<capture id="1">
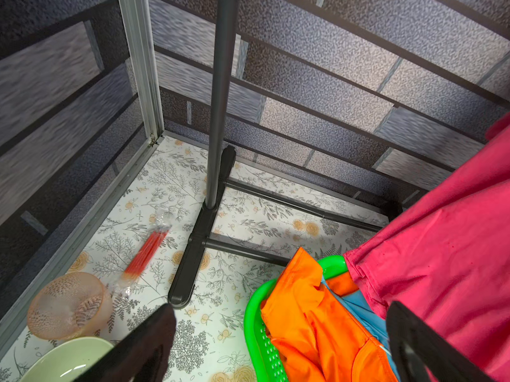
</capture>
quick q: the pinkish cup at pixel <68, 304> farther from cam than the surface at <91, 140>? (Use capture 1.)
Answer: No
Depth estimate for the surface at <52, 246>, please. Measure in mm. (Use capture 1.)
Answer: Approx. 465 mm
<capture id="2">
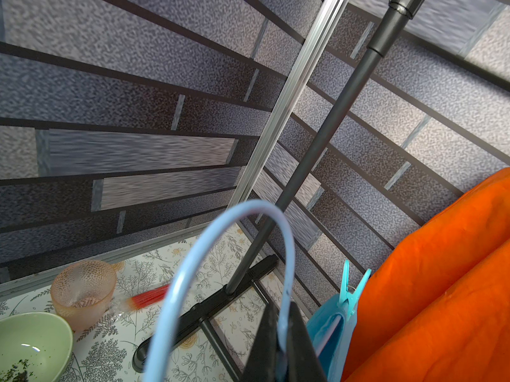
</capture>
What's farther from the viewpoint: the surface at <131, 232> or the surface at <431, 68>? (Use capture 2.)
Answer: The surface at <131, 232>
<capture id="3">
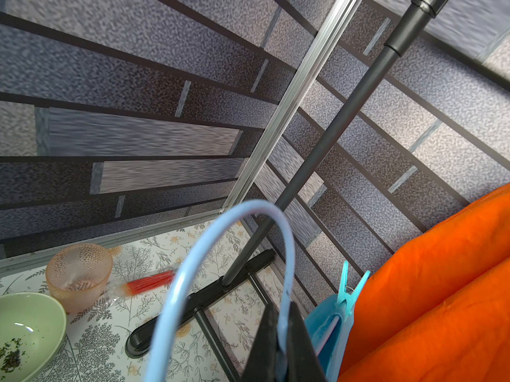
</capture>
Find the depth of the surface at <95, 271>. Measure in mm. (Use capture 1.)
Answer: Approx. 429 mm
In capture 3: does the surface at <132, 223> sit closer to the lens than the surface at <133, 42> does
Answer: No
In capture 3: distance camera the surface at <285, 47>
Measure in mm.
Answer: Approx. 456 mm
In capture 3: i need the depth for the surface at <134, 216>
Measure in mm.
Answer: Approx. 572 mm
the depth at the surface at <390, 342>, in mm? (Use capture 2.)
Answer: Approx. 320 mm
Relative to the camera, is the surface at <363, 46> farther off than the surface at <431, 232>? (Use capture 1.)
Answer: Yes
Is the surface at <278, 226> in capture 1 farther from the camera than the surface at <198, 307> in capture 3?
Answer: Yes
